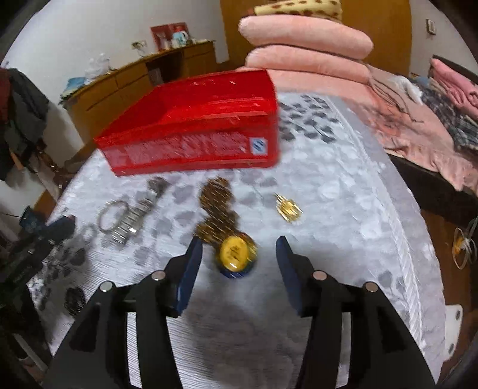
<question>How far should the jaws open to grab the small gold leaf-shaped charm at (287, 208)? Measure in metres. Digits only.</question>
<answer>0.018</answer>
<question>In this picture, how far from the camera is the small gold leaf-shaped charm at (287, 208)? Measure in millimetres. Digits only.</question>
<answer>163</answer>
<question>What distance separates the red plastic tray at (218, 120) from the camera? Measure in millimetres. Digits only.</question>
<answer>165</answer>
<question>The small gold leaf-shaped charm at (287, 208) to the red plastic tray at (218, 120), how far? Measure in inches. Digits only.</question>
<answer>4.1</answer>
